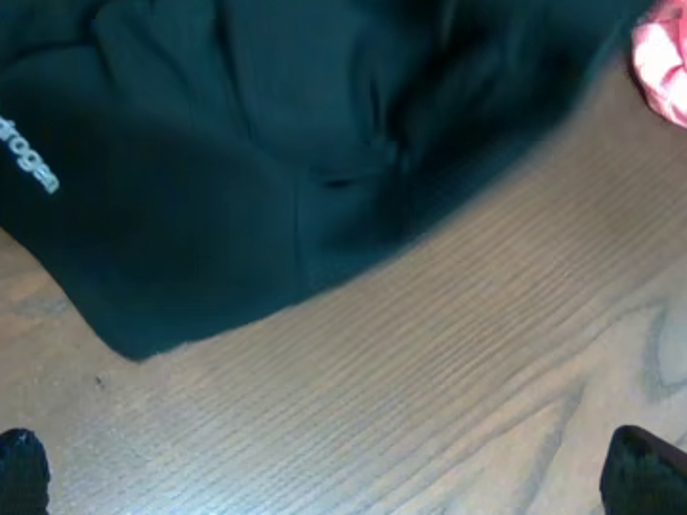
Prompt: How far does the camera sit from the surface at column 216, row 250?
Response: About 11.4in from the camera.

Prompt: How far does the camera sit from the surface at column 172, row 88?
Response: About 11.8in from the camera.

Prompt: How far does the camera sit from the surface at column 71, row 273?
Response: About 10.8in from the camera.

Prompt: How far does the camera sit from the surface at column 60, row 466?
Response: About 10.2in from the camera.

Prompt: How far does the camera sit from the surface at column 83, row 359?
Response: About 10.7in from the camera.

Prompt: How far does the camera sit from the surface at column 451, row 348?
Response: About 13.4in from the camera.

